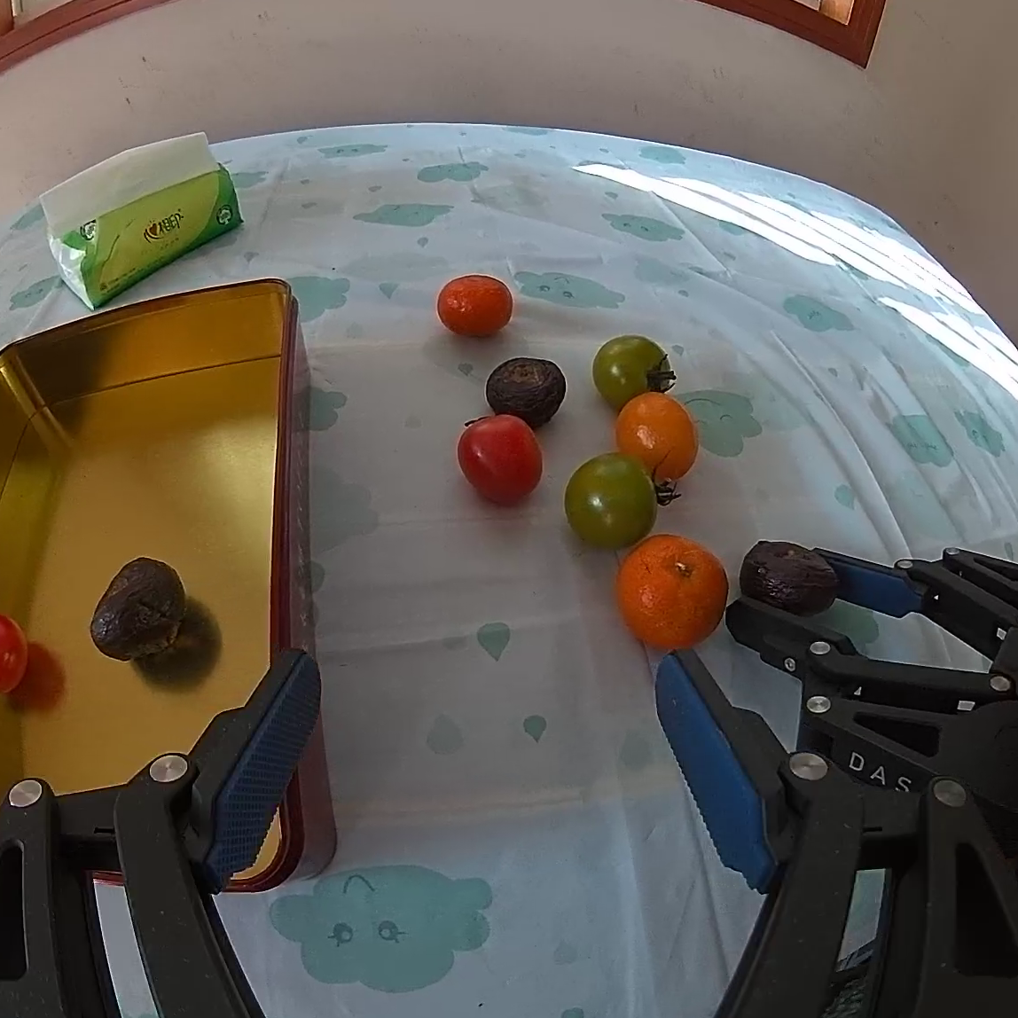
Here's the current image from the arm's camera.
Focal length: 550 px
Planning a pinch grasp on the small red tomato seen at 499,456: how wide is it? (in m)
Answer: roughly 0.030m
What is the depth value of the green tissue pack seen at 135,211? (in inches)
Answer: The green tissue pack seen at 135,211 sits about 10.5in away.
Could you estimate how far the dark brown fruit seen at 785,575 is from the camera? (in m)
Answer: The depth is 0.182m.
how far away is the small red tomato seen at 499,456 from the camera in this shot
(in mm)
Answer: That's 203mm.
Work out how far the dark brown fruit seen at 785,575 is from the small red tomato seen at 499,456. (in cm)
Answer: It's about 11.7cm.
